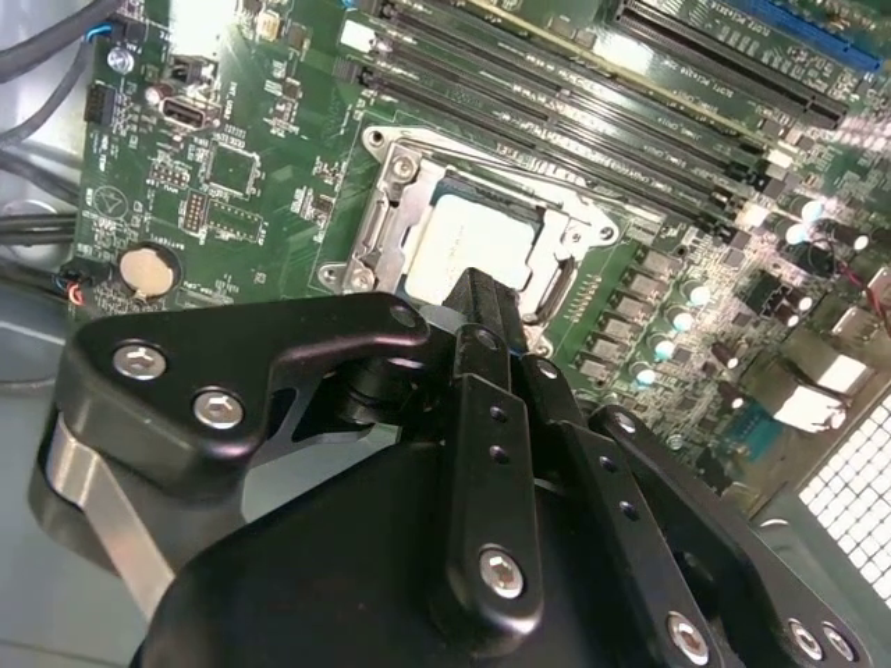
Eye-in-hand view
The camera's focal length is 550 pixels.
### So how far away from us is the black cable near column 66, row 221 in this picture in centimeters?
22.1cm

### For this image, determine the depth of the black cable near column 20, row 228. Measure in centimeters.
22.0cm

